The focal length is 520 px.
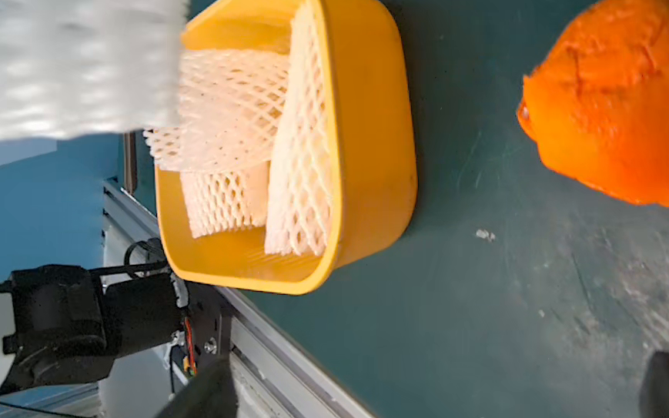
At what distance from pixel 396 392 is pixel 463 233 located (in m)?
0.110

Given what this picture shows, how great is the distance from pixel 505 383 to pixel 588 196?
10.0 cm

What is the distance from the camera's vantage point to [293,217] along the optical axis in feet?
0.915

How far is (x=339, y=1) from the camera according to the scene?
26.2 centimetres

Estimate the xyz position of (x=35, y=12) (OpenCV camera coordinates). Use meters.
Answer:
(-0.050, -0.032, 0.094)

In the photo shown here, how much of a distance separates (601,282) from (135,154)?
61.2 centimetres

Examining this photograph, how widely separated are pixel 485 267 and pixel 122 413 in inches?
27.07

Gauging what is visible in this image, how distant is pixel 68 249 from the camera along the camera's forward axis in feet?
2.731

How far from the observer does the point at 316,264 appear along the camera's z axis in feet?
0.908

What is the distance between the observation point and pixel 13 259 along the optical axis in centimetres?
80.4

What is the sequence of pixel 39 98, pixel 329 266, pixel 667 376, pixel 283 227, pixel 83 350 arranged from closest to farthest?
pixel 667 376, pixel 39 98, pixel 329 266, pixel 283 227, pixel 83 350

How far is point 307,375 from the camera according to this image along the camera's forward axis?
16.32 inches

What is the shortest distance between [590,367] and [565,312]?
2.2cm

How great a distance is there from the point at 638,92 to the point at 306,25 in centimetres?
17.5

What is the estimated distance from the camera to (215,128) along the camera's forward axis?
0.353m

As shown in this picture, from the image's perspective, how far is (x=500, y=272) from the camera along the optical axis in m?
0.254

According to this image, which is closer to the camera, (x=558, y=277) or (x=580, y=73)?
(x=580, y=73)

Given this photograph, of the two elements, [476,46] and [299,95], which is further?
[299,95]

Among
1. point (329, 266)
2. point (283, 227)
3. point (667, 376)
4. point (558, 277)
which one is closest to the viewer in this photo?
point (667, 376)

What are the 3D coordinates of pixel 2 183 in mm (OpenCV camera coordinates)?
(-421, -42, 770)

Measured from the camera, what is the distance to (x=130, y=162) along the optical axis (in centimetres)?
69.6

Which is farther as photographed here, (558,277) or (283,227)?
(283,227)

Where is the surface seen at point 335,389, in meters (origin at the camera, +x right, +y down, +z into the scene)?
(0.006, 0.109, 0.384)
